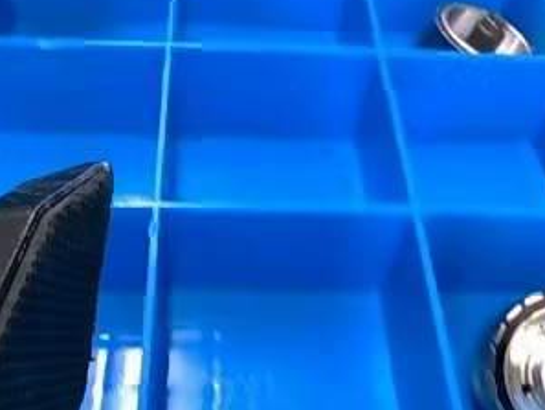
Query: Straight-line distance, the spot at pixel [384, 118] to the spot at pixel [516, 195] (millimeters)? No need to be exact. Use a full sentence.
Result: The 3D distance between the spot at pixel [384, 118] and the spot at pixel [516, 195] comes to 49 millimetres.
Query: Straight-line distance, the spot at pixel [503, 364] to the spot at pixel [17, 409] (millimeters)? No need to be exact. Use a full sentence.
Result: The 3D distance between the spot at pixel [503, 364] and the spot at pixel [17, 409] comes to 111 millimetres.
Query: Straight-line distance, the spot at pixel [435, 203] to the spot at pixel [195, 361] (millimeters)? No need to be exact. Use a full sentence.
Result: The 3D distance between the spot at pixel [435, 203] and the spot at pixel [195, 361] comes to 77 millimetres.
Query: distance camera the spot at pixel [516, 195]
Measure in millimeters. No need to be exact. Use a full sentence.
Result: The z-distance from the camera to the spot at pixel [516, 195] is 200 millimetres.
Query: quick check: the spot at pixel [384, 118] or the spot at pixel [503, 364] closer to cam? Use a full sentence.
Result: In the depth comparison of the spot at pixel [384, 118] and the spot at pixel [503, 364], the closer one is the spot at pixel [503, 364].
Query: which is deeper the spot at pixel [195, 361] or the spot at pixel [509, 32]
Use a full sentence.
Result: Of the spot at pixel [195, 361] and the spot at pixel [509, 32], the one farther from the camera is the spot at pixel [509, 32].
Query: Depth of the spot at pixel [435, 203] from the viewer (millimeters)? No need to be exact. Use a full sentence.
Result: Measured from the camera, the spot at pixel [435, 203] is 195 millimetres away.
